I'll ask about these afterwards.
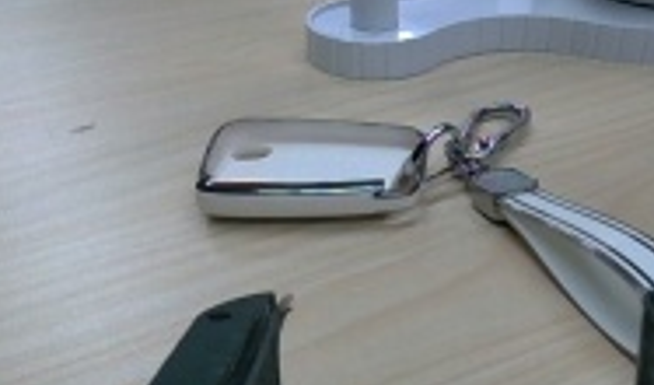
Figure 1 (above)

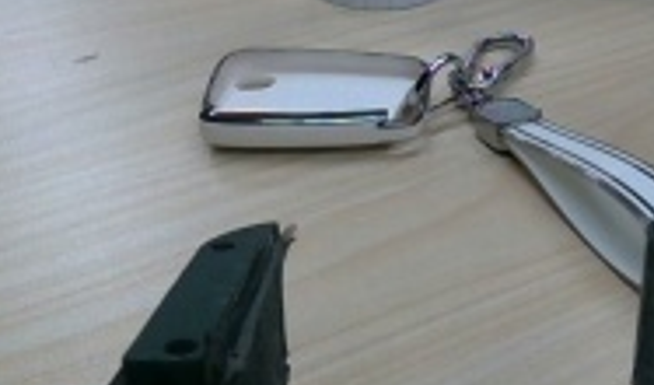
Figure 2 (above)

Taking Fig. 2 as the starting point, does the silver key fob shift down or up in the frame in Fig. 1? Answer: down
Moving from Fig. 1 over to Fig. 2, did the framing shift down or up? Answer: down
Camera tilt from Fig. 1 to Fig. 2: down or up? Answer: down
